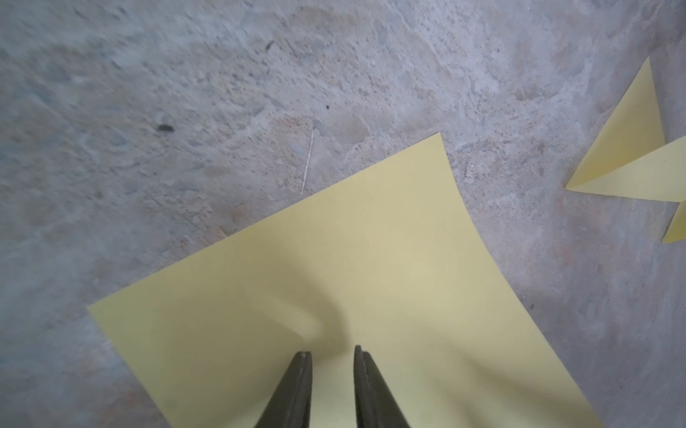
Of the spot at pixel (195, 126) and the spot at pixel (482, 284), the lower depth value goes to the spot at pixel (195, 126).
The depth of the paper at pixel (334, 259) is 9.3 centimeters.
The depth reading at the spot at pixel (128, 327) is 7.0 centimeters.
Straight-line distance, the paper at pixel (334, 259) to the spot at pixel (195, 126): 6.2 centimeters.
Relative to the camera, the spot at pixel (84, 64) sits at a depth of 6.2 centimeters.
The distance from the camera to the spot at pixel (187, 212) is 7.4 centimeters.
